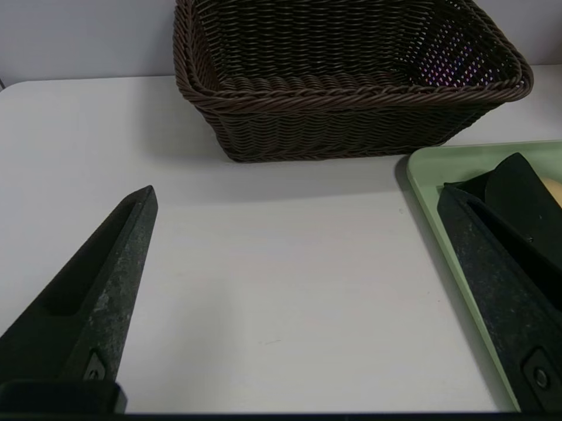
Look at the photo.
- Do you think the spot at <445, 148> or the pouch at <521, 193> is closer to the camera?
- The pouch at <521, 193>
